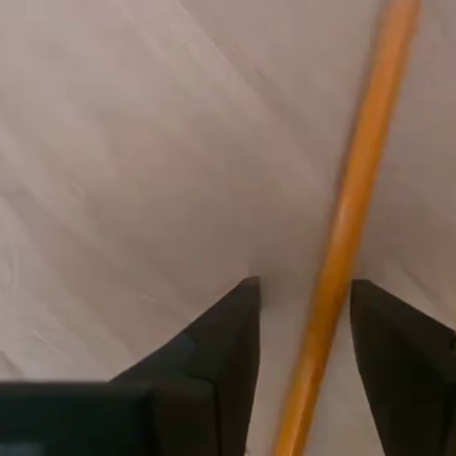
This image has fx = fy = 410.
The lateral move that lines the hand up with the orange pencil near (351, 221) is 1.1 centimeters to the right.
